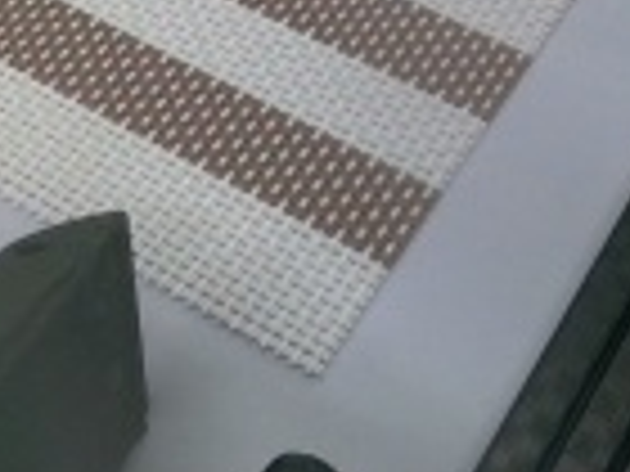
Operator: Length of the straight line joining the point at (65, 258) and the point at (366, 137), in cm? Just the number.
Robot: 4.6
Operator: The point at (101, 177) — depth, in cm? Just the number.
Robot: 11.8
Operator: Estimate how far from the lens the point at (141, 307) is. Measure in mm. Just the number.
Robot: 110
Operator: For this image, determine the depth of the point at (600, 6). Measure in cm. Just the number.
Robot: 12.3
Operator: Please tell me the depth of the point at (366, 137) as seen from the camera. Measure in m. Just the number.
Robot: 0.117
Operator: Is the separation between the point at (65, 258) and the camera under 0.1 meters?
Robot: yes
